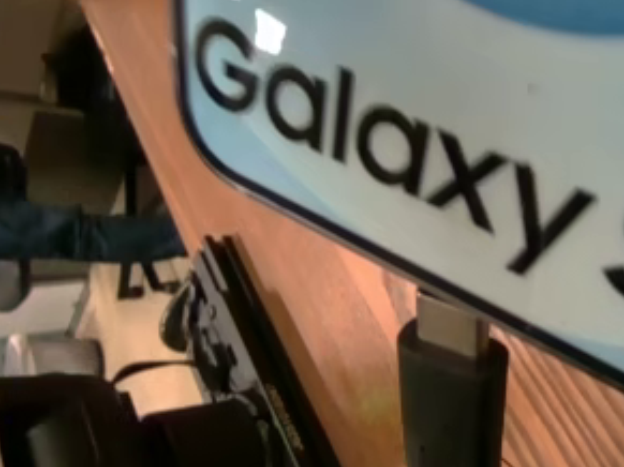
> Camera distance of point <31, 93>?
Around 226.7 centimetres.
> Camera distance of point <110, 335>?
Around 312.2 centimetres.
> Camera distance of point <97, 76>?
Around 230.4 centimetres.
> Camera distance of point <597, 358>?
Around 5.3 centimetres.
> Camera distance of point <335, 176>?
Around 6.4 centimetres.
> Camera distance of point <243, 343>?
Around 43.0 centimetres.
